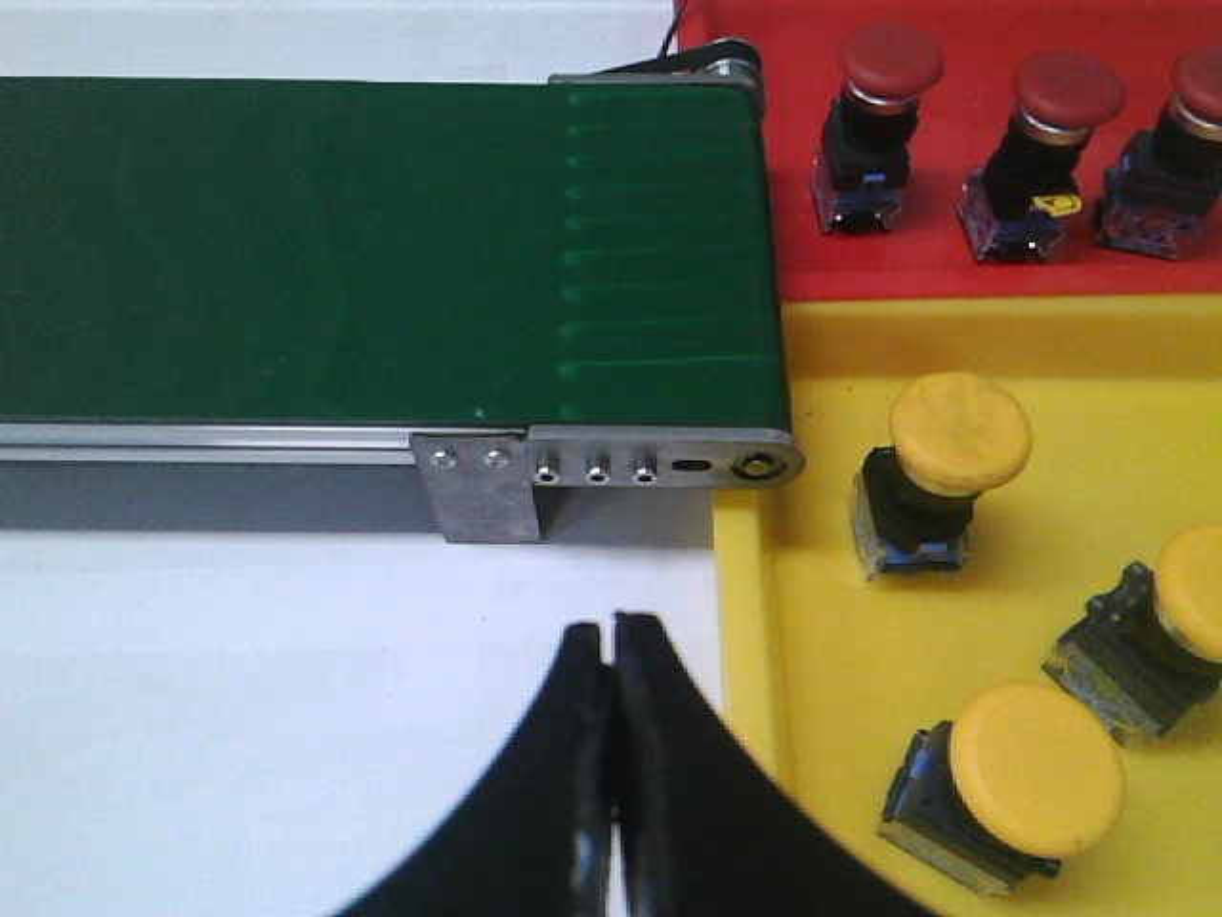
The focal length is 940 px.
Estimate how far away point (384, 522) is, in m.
0.33
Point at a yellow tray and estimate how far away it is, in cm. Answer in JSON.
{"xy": [846, 663], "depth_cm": 30.3}
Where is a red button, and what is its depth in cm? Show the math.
Position in the image: (888, 58)
Endpoints: (841, 61), (942, 61)
Size in the image = 942 - 841 = 101 px
Actual size: about 3.6 cm
Distance from the camera = focal length * actual size / size in the image = 940 * 3.6 / 101 = 33.5 cm
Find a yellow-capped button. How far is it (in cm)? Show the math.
Position in the image: (1037, 772)
Endpoints: (981, 823), (1091, 714)
Size in the image = sqrt((1091 - 981)^2 + (823 - 714)^2) = 155 px
Actual size: about 3.7 cm
Distance from the camera = focal length * actual size / size in the image = 940 * 3.7 / 155 = 22.4 cm
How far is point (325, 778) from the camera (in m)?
0.29
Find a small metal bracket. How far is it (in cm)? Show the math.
Position in the image: (472, 472)
Endpoints: (426, 488), (531, 488)
Size in the image = 531 - 426 = 105 px
Actual size: about 3.3 cm
Distance from the camera = focal length * actual size / size in the image = 940 * 3.3 / 105 = 29.5 cm
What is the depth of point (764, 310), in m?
0.29
